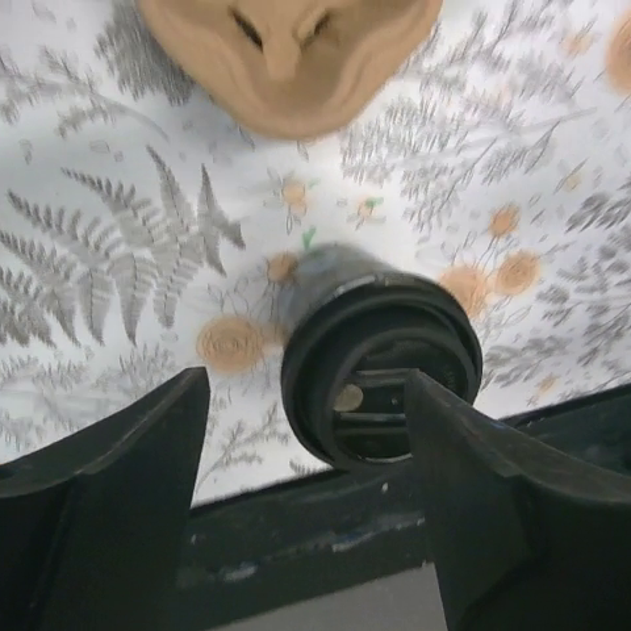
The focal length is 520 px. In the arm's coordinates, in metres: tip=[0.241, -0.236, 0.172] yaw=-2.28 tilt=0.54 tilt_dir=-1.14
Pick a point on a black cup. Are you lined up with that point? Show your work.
Black cup: at (364, 322)
Spot straight below the gripper: (240, 249)
Error right in the image ≈ 0.035 m
Error up in the image ≈ -0.004 m
Image right, in the arm's axes = (cos(yaw), sin(yaw)) = (cos(-2.28), sin(-2.28)) = (-0.651, -0.759)
Image up, in the arm's axes = (-sin(yaw), cos(yaw)) = (0.759, -0.651)
Move = error right * image right + error up * image up = 0.035 * (-0.651, -0.759) + (-0.004) * (0.759, -0.651) = (-0.026, -0.024) m
Goal = tip + move = (0.241, -0.236) + (-0.026, -0.024) = (0.215, -0.260) m
Length of the move = sqrt((-0.026)^2 + (-0.024)^2) = 0.035 m
Lined up (within 0.02 m)? 0.035 >= 0.02, so no
